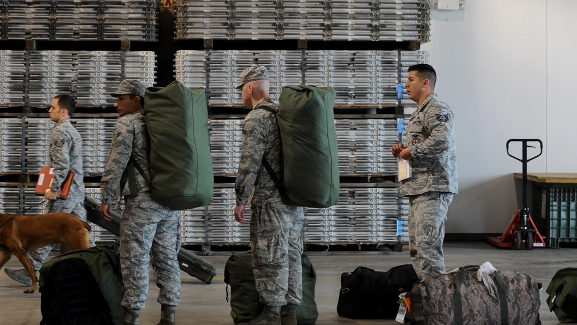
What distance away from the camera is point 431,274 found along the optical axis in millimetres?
6672

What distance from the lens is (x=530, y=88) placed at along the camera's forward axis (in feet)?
40.9

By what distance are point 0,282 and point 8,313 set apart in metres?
1.75

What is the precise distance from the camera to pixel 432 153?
672 cm

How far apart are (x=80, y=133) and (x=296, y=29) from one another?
10.6 ft

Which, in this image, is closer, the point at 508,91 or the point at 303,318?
the point at 303,318

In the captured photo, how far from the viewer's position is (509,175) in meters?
12.5

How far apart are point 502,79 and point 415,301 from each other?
6.80m

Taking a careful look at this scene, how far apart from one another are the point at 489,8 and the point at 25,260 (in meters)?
7.90

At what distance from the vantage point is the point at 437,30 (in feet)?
40.4

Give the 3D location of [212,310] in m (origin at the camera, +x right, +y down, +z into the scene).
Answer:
(-0.69, 1.32, 7.31)

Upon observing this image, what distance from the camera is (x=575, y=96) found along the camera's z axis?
1254cm

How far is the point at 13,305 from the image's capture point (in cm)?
735

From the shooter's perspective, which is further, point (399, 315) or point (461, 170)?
point (461, 170)

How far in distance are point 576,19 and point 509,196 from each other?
286 centimetres

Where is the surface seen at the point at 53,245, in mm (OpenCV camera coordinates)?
(-2362, 834, 8082)

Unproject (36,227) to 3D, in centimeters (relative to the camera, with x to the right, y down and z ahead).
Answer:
(-241, 62, 768)

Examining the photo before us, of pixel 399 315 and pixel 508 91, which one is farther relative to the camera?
pixel 508 91

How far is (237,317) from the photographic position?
6.42m

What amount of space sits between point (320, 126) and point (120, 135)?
1.47 metres

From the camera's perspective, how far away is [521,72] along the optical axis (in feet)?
40.8
